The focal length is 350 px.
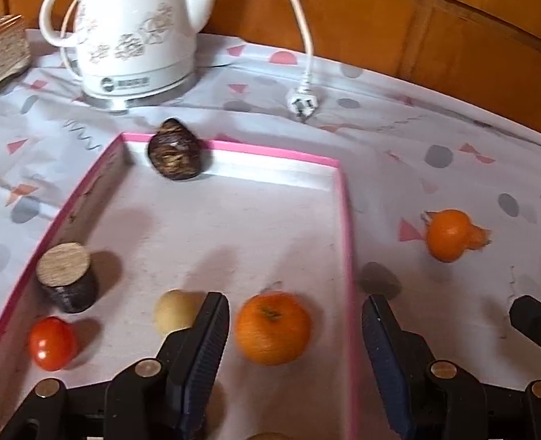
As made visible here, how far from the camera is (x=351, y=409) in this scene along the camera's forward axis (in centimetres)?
15.2

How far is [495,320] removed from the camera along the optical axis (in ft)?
0.708

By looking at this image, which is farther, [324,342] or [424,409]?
[324,342]

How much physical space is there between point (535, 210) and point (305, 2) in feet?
1.280

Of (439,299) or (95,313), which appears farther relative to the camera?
(439,299)

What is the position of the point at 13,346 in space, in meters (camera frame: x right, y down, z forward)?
(-0.147, 0.073, 0.151)

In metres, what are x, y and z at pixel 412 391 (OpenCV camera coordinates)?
(0.032, 0.040, 0.070)

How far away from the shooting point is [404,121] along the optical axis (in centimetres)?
39.1

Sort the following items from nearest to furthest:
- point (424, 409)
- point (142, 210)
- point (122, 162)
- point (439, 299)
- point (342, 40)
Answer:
point (424, 409) → point (439, 299) → point (142, 210) → point (122, 162) → point (342, 40)

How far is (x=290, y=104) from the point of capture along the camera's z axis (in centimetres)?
36.4

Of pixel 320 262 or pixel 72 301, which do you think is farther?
pixel 320 262

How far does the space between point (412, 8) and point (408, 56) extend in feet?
0.238

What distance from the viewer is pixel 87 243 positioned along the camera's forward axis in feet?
0.729

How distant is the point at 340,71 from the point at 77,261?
1.232ft

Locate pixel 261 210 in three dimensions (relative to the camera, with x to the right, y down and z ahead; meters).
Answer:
(-0.007, -0.007, 0.261)

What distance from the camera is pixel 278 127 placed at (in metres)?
0.317

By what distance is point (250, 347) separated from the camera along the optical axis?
16.2 centimetres

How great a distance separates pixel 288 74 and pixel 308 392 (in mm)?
381

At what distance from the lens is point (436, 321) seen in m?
0.211

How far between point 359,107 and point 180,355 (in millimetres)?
389

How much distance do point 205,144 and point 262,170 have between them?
0.166 ft

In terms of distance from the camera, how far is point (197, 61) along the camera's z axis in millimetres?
437

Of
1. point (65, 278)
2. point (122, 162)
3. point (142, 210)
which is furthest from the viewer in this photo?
point (122, 162)
